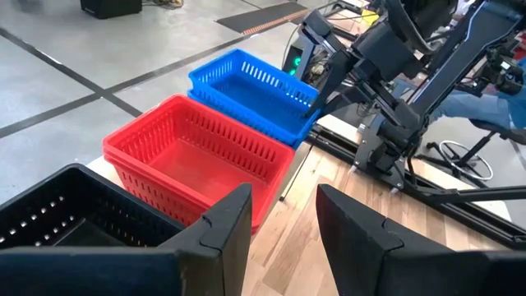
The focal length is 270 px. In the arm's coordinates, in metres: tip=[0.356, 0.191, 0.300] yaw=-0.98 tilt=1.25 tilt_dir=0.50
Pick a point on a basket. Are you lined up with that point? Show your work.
Basket: pixel (76, 210)
Where the gripper would land, going straight down: below the picture
Offset right in the picture ≈ -0.144 m
Offset up in the picture ≈ 0.071 m
Picture right, in the arm's axes = (cos(yaw), sin(yaw)) = (cos(-0.98), sin(-0.98)) = (0.557, -0.830)
Picture up, in the arm's axes = (-sin(yaw), cos(yaw)) = (0.830, 0.557)
Move = offset right · picture right + offset up · picture up = -0.144 · (0.557, -0.830) + 0.071 · (0.830, 0.557) = (-0.021, 0.159) m
Goal = tip + move = (0.356, 0.191) + (-0.021, 0.159) = (0.335, 0.350) m
Length of the move = √((-0.021)² + 0.159²) = 0.160 m
Lined up (within 0.02 m)? 0.160 ≥ 0.02, so no
